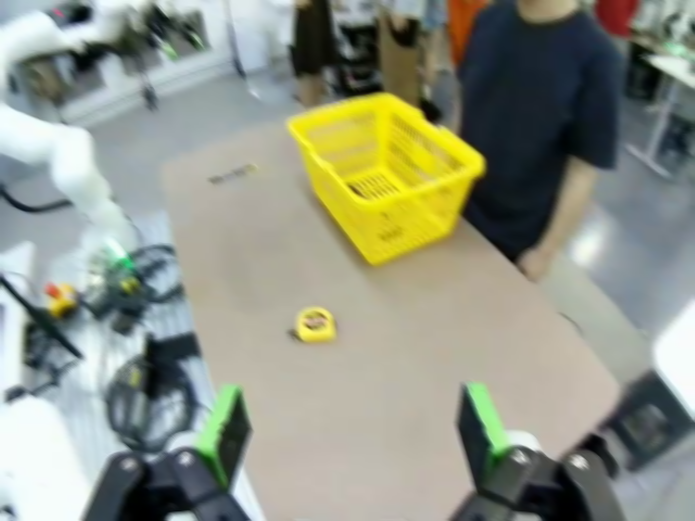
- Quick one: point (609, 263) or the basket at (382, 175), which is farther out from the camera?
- point (609, 263)
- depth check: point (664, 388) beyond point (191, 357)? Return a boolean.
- true
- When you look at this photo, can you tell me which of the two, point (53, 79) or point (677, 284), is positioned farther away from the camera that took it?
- point (53, 79)
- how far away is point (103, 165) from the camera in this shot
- 283 cm
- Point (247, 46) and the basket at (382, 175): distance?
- 347 cm
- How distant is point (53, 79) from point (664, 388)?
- 466 cm
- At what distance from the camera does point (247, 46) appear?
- 349 cm
